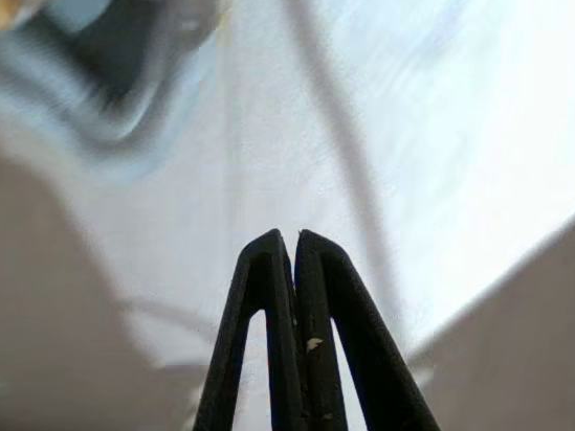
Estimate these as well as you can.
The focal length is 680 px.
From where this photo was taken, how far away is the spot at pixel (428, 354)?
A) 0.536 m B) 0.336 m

A

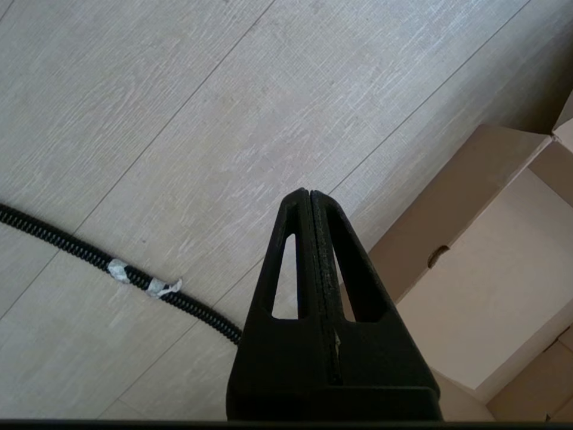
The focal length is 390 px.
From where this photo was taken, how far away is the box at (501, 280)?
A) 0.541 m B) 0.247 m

A

